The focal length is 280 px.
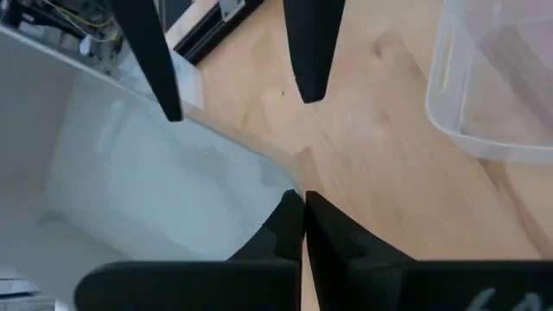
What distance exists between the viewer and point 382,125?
0.286 meters

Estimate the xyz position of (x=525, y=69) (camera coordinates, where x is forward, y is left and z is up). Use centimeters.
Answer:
(22.4, -19.9, 7.2)

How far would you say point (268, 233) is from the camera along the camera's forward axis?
0.072 m

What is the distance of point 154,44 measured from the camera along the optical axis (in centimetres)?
7.8

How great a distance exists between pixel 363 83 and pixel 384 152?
8.5cm

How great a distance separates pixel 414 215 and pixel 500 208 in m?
0.062

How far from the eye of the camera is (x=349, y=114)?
31.2 cm

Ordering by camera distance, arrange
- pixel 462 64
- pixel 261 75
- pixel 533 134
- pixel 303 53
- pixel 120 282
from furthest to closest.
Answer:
pixel 261 75
pixel 462 64
pixel 533 134
pixel 303 53
pixel 120 282

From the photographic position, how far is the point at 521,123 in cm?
21.7

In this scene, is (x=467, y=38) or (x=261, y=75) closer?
(x=467, y=38)

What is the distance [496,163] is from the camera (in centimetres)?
22.0

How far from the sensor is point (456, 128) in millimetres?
244

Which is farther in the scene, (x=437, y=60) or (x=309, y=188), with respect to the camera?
(x=309, y=188)

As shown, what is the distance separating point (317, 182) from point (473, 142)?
5.96 inches

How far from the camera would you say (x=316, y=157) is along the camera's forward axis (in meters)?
0.325

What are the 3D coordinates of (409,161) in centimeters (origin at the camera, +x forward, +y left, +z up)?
(26.1, -12.3, -0.3)

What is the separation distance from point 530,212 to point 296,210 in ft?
0.695
